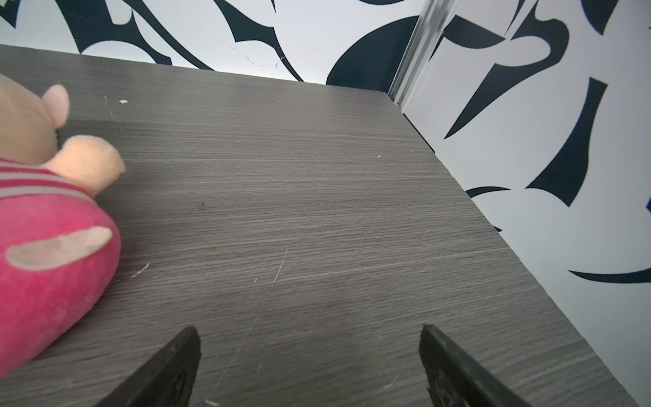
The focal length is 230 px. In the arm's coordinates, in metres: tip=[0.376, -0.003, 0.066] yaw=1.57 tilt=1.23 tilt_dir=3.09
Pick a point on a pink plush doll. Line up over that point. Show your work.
Pink plush doll: pixel (59, 236)
Going straight down, the gripper lands at: (293, 367)
Offset right in the picture ≈ -0.108 m
Offset up in the picture ≈ 0.031 m
Picture right, in the arm's axes = (cos(yaw), sin(yaw)) = (cos(1.57), sin(1.57)) = (0.001, 1.000)
Picture up, in the arm's axes = (-sin(yaw), cos(yaw)) = (-1.000, 0.001)
Move = offset right × picture right + offset up × picture up = -0.108 × (0.001, 1.000) + 0.031 × (-1.000, 0.001) = (-0.031, -0.108) m
Goal = tip + move = (0.376, -0.003) + (-0.031, -0.108) = (0.345, -0.111) m
Distance to move = √((-0.031)² + (-0.108)²) = 0.112 m
Lined up before the move (within 0.02 m)? 0.112 ≥ 0.02, so no
